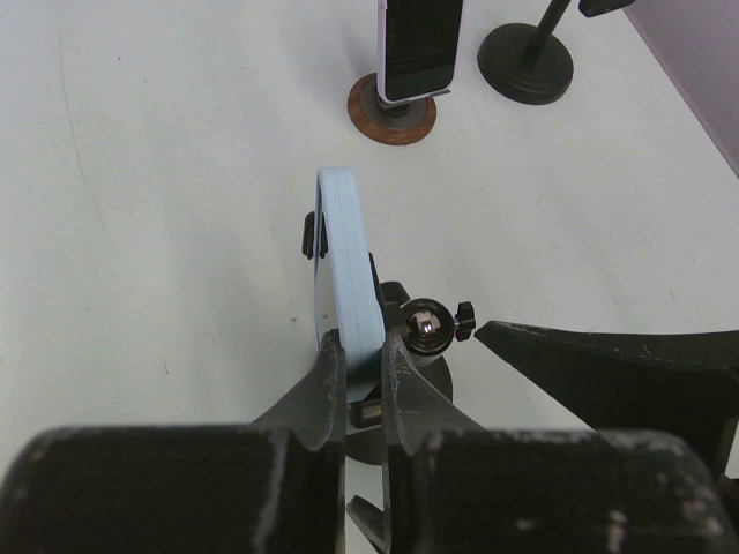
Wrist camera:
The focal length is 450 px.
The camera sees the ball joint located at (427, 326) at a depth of 20.1 cm.
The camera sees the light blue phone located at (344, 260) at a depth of 13.6 cm.
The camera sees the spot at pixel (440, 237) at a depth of 42.6 cm.
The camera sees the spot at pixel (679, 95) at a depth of 54.7 cm.
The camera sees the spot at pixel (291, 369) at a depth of 36.2 cm.
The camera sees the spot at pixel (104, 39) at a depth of 45.4 cm.
